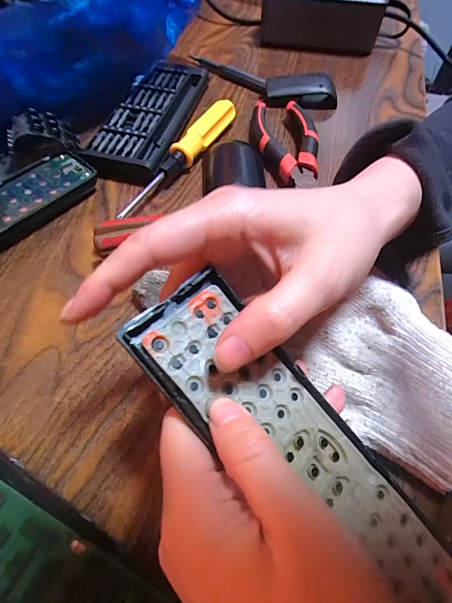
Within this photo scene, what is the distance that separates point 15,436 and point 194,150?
23.2 cm

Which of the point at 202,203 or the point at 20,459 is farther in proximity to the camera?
the point at 20,459

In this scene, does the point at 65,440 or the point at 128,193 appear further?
the point at 128,193

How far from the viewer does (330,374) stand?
18.3 centimetres

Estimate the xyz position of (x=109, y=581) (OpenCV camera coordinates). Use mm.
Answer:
(-45, 108, 134)

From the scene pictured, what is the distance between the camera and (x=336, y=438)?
0.144 m

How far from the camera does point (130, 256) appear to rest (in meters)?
0.127

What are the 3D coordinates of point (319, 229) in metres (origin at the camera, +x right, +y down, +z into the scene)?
(0.037, -0.028, 0.137)

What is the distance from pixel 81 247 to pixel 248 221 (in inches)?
6.08

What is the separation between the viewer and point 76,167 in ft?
0.864

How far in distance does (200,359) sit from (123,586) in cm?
9.1

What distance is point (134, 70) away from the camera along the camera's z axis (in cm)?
30.8

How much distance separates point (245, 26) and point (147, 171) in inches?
10.72

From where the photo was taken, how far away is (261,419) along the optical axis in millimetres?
135

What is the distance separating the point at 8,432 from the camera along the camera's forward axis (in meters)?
0.177

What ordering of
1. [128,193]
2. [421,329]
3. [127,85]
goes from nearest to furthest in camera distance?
[421,329]
[128,193]
[127,85]

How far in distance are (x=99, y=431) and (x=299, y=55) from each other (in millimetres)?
411

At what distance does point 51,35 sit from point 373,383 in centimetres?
31.7

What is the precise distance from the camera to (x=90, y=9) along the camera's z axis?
25.5cm

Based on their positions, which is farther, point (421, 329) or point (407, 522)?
point (421, 329)

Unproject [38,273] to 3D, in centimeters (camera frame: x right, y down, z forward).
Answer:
(-12.4, -1.8, 22.9)

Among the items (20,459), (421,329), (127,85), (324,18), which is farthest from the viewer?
(324,18)

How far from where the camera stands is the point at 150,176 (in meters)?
0.268
